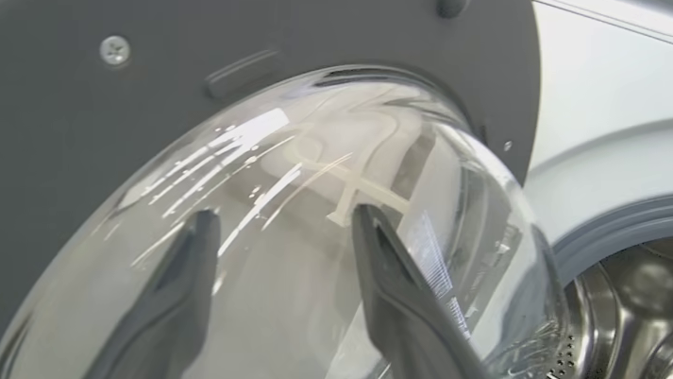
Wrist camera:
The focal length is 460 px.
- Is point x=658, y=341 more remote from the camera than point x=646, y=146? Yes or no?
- yes
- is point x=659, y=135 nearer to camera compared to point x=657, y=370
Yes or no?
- yes
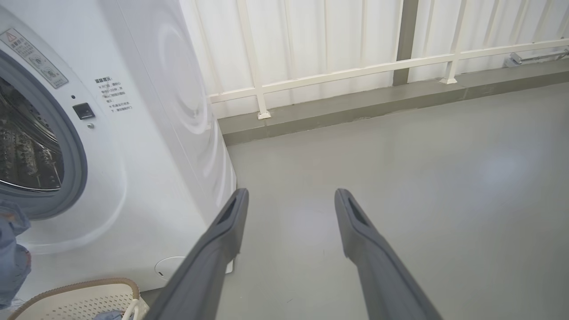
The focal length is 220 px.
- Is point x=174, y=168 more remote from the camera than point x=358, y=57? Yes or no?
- no
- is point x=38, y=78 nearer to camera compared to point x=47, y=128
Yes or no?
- yes
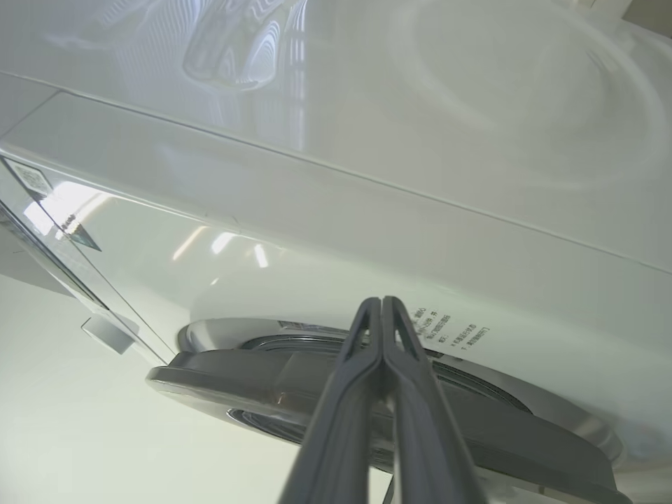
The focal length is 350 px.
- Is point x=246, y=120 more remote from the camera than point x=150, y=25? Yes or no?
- no
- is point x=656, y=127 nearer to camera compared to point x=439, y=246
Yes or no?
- no
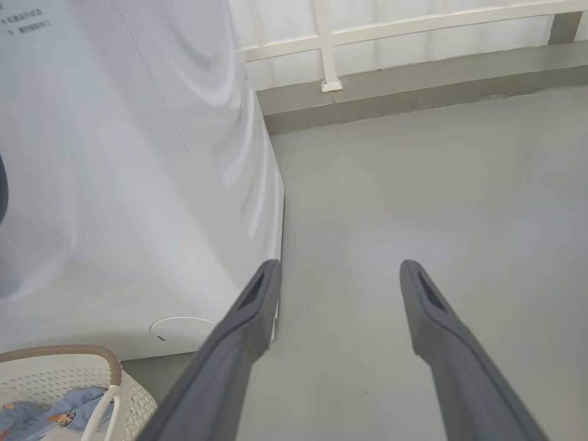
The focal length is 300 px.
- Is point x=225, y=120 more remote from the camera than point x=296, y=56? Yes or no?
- no
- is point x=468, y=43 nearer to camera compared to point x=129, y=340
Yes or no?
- no
